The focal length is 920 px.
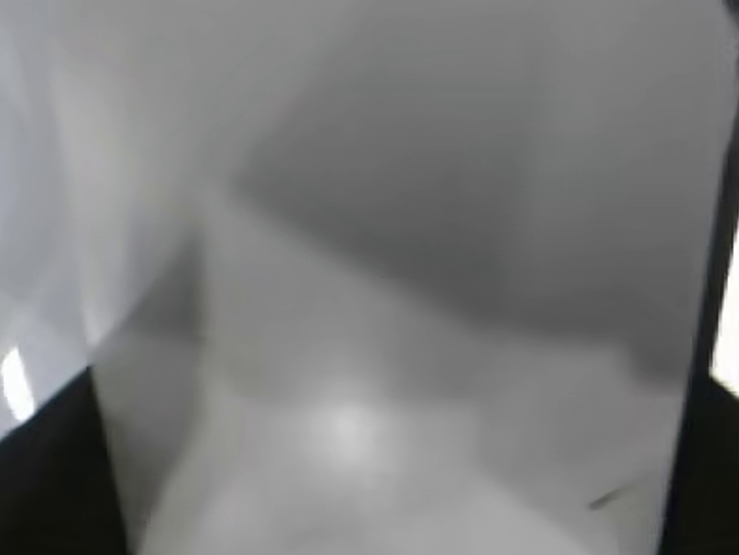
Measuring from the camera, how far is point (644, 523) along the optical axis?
100mm

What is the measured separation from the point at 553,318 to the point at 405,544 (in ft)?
0.105

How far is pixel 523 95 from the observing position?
8.1 centimetres

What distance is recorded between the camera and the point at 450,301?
9.1 centimetres

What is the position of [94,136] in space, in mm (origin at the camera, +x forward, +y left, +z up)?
(88, 26, 13)

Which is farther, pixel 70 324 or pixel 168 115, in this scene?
pixel 70 324

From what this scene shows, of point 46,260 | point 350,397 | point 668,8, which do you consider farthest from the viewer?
point 46,260

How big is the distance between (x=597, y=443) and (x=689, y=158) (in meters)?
0.032

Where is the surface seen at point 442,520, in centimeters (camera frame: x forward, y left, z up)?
(10.2, -0.8, -2.6)

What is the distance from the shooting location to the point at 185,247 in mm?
92

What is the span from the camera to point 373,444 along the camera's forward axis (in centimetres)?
9.9

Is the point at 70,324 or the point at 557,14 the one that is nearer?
the point at 557,14

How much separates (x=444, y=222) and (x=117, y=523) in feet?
0.169

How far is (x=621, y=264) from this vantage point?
87mm

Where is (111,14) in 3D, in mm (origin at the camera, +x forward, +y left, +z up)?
(82, 23, 24)

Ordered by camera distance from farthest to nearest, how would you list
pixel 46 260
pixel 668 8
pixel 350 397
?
pixel 46 260 → pixel 350 397 → pixel 668 8

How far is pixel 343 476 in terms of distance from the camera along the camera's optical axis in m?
0.101

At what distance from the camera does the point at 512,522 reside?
0.333 feet

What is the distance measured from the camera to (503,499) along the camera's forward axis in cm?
10.0

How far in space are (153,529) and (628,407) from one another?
0.180ft

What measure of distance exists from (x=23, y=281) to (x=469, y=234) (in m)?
0.082

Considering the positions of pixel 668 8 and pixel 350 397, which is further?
pixel 350 397
